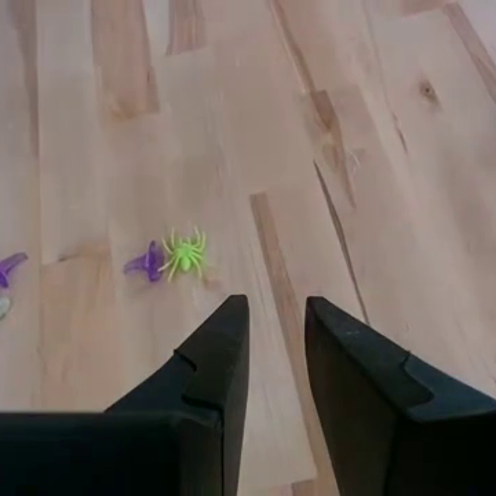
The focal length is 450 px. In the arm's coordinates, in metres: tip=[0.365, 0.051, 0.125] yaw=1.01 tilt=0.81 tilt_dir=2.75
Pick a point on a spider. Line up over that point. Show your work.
Spider: at (186, 248)
Where the gripper would land: (308, 389)
Error right in the image ~ -0.065 m
Error up in the image ~ 0.079 m
Image right, in the arm's axes = (cos(yaw), sin(yaw)) = (cos(1.01), sin(1.01)) = (0.532, 0.847)
Image up, in the arm's axes = (-sin(yaw), cos(yaw)) = (-0.847, 0.532)
Move = error right * image right + error up * image up = -0.065 * (0.532, 0.847) + 0.079 * (-0.847, 0.532) = (-0.101, -0.013) m
New position = tip + move = (0.365, 0.051) + (-0.101, -0.013) = (0.264, 0.038) m
Distance to move = sqrt((-0.101)**2 + (-0.013)**2) = 0.102 m
Lined up already (within 0.02 m)? 0.102 >= 0.02, so no
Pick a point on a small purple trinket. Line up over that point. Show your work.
Small purple trinket: at (146, 262)
Where the gripper would land: (308, 389)
Error right in the image ~ -0.088 m
Error up in the image ~ 0.071 m
Image right, in the arm's axes = (cos(yaw), sin(yaw)) = (cos(1.01), sin(1.01)) = (0.532, 0.847)
Image up, in the arm's axes = (-sin(yaw), cos(yaw)) = (-0.847, 0.532)
Move = error right * image right + error up * image up = -0.088 * (0.532, 0.847) + 0.071 * (-0.847, 0.532) = (-0.107, -0.037) m
New position = tip + move = (0.365, 0.051) + (-0.107, -0.037) = (0.258, 0.014) m
Distance to move = sqrt((-0.107)**2 + (-0.037)**2) = 0.113 m
Lined up already (within 0.02 m)? 0.113 >= 0.02, so no
